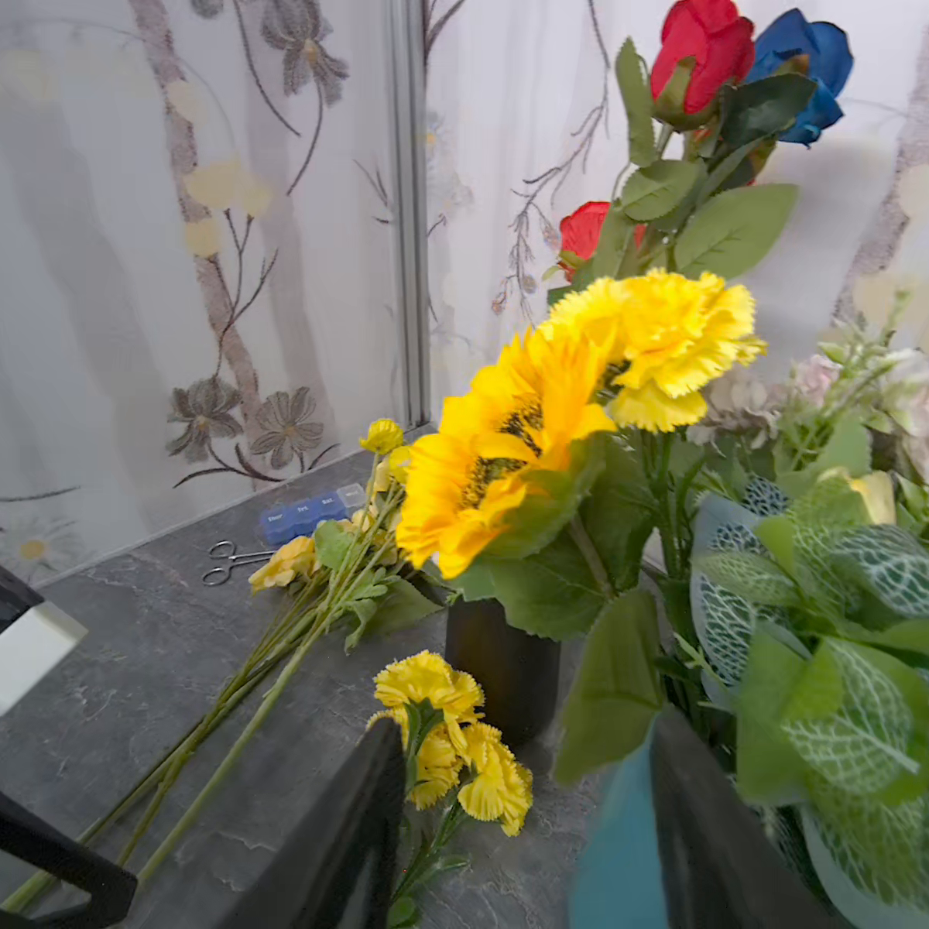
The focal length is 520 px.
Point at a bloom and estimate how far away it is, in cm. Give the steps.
Position in the image: (705, 30)
Opposite edges: (663, 44), (749, 67)
Size in the image = sqrt((749 - 663)^2 + (67 - 44)^2) = 89 px
True size: about 4.9 cm
Depth = focal length * true size / size in the image = 520 * 4.9 / 89 = 28.6 cm
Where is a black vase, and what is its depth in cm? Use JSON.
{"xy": [509, 659], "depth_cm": 35.9}
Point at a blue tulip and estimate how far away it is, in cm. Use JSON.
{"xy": [793, 36], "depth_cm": 29.4}
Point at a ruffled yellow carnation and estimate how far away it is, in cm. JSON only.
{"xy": [674, 323], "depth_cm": 15.5}
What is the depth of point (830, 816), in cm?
13.6
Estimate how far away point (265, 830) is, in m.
0.371
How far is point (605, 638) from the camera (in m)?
0.172
